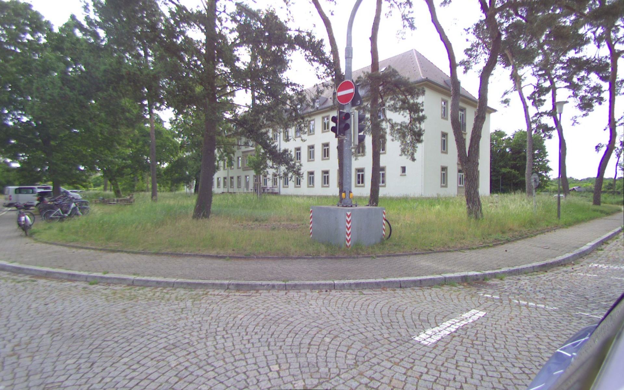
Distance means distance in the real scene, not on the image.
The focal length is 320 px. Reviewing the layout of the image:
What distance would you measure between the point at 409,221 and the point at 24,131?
829 inches

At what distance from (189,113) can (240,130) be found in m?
4.76

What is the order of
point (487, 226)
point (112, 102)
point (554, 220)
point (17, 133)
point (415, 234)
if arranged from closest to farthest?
point (112, 102)
point (415, 234)
point (487, 226)
point (554, 220)
point (17, 133)

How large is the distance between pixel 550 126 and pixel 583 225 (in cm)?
1082

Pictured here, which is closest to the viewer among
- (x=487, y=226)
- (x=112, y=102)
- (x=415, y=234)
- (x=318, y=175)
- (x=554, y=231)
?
(x=112, y=102)

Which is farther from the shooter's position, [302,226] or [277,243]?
[302,226]

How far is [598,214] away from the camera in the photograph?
19063mm

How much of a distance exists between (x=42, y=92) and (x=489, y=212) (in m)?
14.6

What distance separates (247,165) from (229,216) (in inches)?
498

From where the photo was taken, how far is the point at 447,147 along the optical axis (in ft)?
114

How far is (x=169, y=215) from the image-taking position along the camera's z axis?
1277 centimetres

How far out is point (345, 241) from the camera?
7.61 meters

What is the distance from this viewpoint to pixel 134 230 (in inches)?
386

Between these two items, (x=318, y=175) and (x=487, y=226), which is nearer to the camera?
(x=487, y=226)

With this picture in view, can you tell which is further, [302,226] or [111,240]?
[302,226]

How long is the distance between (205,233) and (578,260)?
940 centimetres

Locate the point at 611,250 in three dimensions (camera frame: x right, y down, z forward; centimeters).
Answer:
(835, 157, 888)

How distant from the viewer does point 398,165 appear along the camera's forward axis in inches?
1337

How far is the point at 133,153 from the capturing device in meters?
45.3

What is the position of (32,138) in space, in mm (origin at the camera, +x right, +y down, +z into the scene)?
(-17318, -3213, 20308)

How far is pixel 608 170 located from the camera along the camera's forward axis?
2652cm

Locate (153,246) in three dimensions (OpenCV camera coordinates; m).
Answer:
(-3.75, 1.29, 7.86)

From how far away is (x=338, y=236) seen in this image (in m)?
7.82
